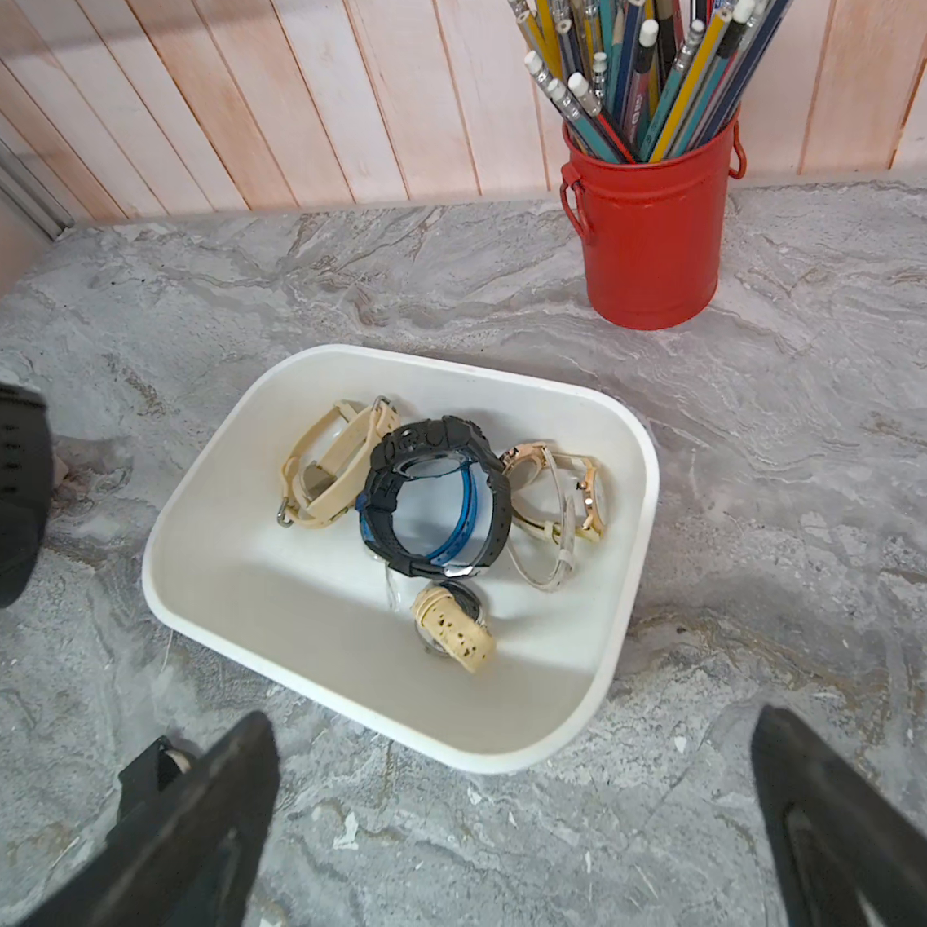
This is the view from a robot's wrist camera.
(1) The red cup, left or right of the fingertips, and how much in mm? No need to be exact. Tell me briefly.
Solution: Maybe 73 millimetres to the right.
(2) What is the projected distance from the fingertips to the red cup along the approach direction in mm? No need to be exact. Tell me briefly.
Solution: The red cup: 273 millimetres.
